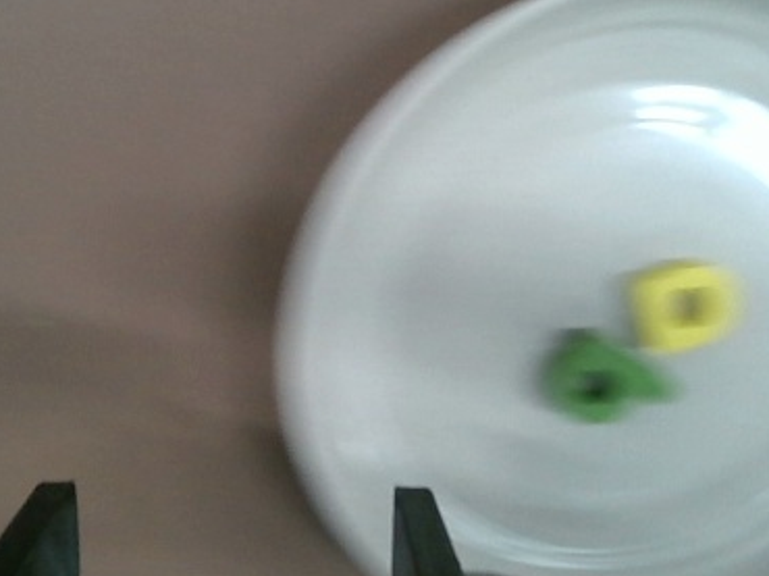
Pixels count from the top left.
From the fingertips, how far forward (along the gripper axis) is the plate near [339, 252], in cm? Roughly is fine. It's 5 cm.
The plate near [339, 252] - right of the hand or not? yes
